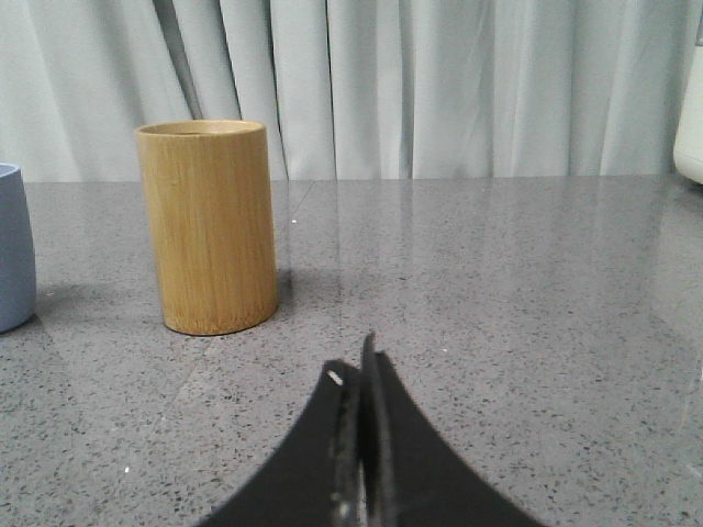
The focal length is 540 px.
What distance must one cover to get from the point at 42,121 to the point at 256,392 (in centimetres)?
67.1

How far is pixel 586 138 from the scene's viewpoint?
72.8cm

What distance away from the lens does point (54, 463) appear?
0.247 metres

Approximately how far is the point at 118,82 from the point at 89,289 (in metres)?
0.414

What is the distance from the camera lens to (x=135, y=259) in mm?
495

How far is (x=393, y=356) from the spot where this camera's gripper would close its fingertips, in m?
0.209

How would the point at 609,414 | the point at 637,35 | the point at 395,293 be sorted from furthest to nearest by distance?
the point at 637,35, the point at 395,293, the point at 609,414

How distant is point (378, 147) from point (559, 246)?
1.121 ft

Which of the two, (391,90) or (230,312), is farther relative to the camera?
(391,90)

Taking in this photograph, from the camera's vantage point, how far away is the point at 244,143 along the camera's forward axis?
1.068ft

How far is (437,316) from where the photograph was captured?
0.369 m

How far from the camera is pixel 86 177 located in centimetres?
80.4

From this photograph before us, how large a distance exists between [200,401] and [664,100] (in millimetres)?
679

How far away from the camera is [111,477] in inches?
9.39

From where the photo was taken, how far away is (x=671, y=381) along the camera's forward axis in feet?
0.950

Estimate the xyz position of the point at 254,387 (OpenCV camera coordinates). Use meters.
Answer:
(-0.052, 0.075, 0.298)

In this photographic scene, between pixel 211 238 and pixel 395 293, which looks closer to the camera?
pixel 211 238

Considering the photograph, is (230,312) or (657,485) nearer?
(657,485)

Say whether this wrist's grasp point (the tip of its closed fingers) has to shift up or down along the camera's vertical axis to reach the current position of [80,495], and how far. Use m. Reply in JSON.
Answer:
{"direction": "down", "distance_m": 0.071}

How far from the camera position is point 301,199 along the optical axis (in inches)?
26.81

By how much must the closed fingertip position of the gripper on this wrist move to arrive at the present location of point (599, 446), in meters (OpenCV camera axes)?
(0.110, 0.056, 0.129)

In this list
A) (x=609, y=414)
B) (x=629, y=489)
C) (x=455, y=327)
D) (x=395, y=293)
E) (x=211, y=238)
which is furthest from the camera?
(x=395, y=293)

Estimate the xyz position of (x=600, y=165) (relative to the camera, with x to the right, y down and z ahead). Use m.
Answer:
(0.340, -0.115, 0.735)

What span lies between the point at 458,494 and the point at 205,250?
28.7cm

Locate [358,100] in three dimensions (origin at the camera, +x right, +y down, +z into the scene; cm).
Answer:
(1.4, -20.3, 73.2)

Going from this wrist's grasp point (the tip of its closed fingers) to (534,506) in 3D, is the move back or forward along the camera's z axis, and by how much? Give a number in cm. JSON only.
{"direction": "forward", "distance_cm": 9.8}

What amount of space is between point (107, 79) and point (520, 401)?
2.261ft
